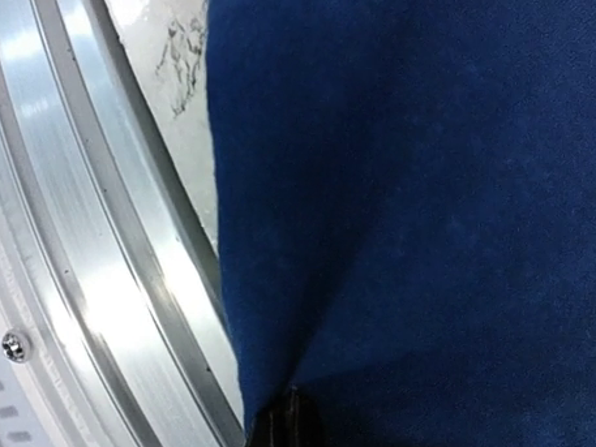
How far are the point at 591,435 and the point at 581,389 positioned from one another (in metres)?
0.013

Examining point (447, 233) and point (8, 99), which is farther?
point (8, 99)

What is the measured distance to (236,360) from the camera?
99 millimetres

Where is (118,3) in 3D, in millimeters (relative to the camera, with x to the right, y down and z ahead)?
(-44, -55, 96)

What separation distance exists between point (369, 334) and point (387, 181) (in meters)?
0.031

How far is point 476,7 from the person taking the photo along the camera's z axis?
0.076m

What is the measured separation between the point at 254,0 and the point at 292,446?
3.52 inches

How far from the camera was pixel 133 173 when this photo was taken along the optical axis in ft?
0.337

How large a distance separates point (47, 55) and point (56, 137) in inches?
0.94

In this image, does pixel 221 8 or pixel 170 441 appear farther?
pixel 170 441

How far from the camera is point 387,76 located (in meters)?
0.083

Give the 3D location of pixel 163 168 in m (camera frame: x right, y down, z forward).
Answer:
(-0.031, -0.013, 0.101)

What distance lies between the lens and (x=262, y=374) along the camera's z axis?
0.096 metres

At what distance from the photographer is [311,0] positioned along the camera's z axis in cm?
8.3

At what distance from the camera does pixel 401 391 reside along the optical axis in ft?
0.296

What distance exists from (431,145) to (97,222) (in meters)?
0.083

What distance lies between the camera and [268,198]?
92 millimetres

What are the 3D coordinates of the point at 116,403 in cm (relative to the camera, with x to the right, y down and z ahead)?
(-5.2, 5.3, 11.7)

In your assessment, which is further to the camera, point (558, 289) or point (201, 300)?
point (201, 300)

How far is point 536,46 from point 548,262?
42 mm

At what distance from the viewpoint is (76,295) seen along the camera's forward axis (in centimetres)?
11.4
